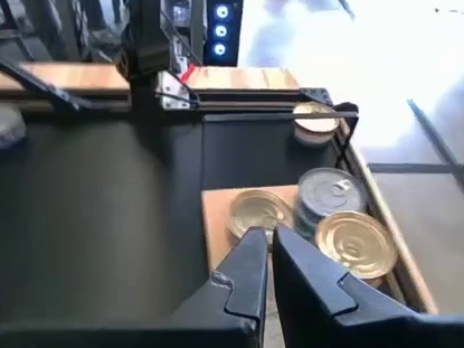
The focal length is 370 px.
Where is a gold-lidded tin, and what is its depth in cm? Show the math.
Position in the image: (352, 240)
Edge pixels: (324, 218), (392, 267)
Apparent size = √((392 - 324)² + (267 - 218)²) = 84 px
Physical size ≈ 8.6 cm
Distance from the camera = focal length · physical size / apparent size = 370 · 8.6 / 84 = 37.9 cm
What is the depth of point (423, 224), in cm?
163.5
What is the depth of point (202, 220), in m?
0.552
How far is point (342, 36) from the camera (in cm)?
281.1
